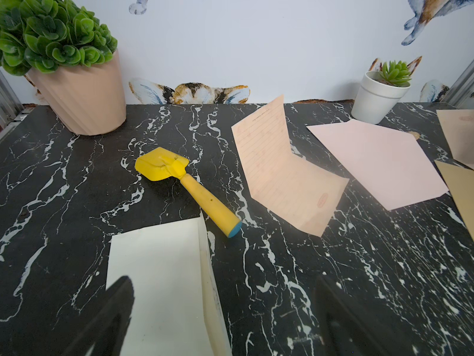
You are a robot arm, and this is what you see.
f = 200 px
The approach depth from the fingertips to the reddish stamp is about 19.0 centimeters.
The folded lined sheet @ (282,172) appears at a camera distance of 33.8 centimeters.
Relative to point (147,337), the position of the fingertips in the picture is higher.
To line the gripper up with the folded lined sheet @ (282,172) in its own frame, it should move 9.8 centimeters to the right and 6.3 centimeters down.
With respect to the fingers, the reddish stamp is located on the right.
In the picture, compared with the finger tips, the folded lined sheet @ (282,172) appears higher.
